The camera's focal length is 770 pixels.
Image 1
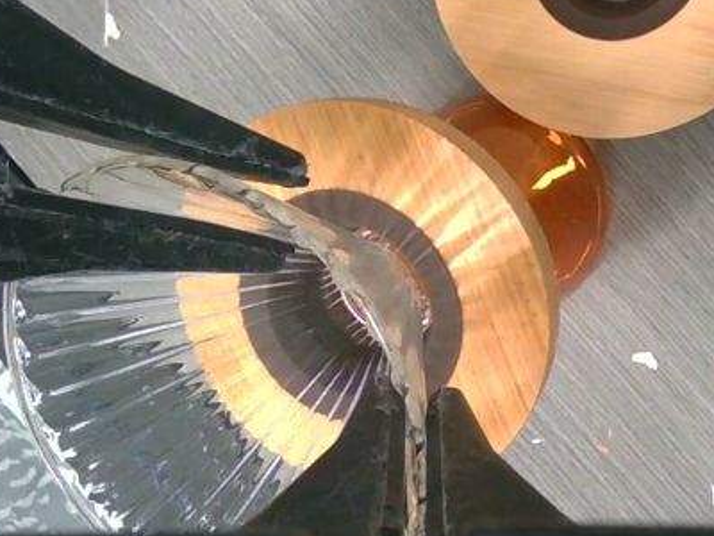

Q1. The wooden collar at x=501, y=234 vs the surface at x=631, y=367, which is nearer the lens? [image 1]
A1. The wooden collar at x=501, y=234, by the look of it.

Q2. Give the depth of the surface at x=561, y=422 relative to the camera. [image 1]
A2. I'd estimate 325 mm.

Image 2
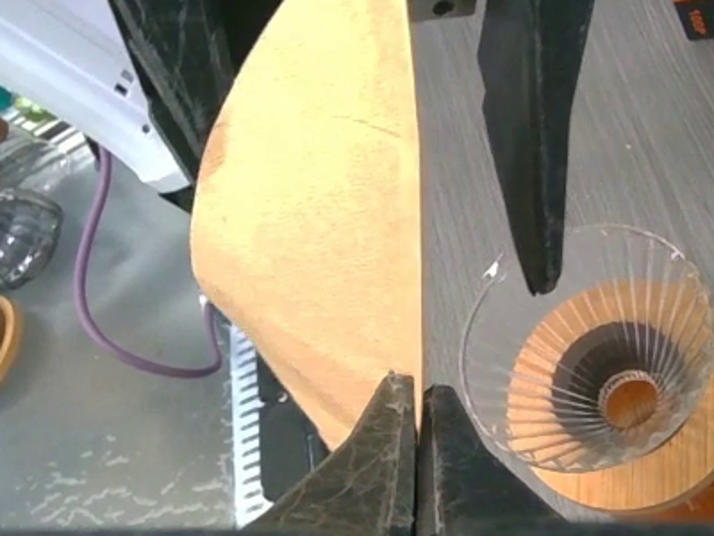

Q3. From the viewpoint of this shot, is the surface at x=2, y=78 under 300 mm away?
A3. nope

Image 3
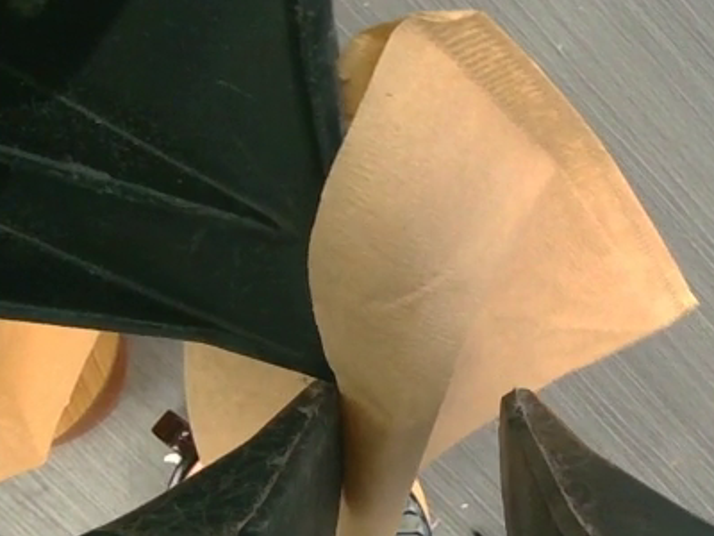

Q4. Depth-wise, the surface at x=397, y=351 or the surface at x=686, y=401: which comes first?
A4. Looks like the surface at x=397, y=351.

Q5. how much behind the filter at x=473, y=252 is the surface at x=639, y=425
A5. Looks like 371 mm.

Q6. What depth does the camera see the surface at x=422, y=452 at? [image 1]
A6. It's about 107 mm away.

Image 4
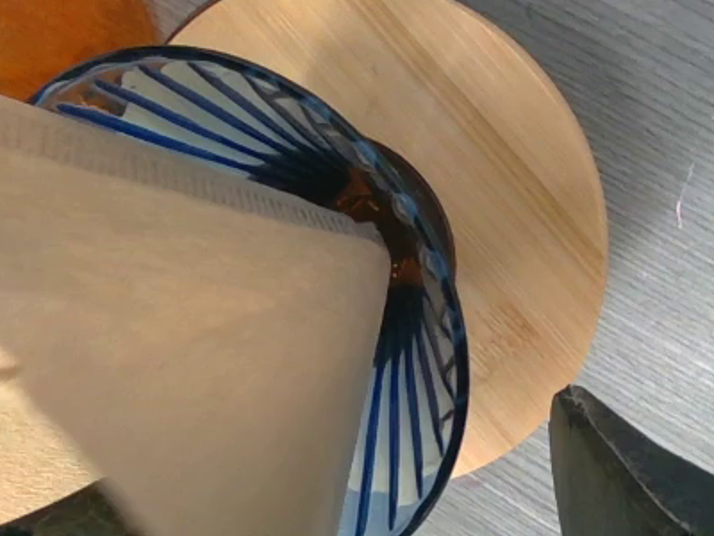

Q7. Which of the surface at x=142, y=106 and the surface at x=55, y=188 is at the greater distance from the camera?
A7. The surface at x=142, y=106 is further.

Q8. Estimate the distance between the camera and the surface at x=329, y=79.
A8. The surface at x=329, y=79 sits about 166 mm away.

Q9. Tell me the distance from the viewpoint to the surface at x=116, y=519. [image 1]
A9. Around 172 mm.

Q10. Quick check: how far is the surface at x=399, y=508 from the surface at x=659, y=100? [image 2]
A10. About 515 mm apart.

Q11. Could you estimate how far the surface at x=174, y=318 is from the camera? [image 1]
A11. The surface at x=174, y=318 sits about 179 mm away.

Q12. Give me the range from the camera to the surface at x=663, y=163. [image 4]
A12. Somewhere near 234 mm.

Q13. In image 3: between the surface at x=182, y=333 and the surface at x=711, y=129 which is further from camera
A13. The surface at x=711, y=129 is the more distant one.

